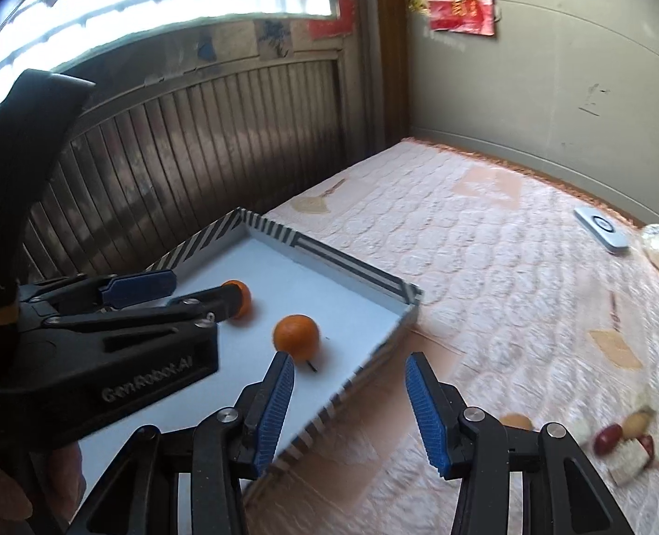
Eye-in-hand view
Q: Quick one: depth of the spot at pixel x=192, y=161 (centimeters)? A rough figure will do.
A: 37
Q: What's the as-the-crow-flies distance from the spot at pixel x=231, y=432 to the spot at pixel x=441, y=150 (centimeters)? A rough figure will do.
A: 57
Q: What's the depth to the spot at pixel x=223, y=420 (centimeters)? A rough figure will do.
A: 7
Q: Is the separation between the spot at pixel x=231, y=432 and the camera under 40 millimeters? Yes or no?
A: No
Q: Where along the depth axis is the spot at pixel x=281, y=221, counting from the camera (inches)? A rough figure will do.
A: 14
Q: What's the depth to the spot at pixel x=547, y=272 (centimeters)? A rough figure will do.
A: 23
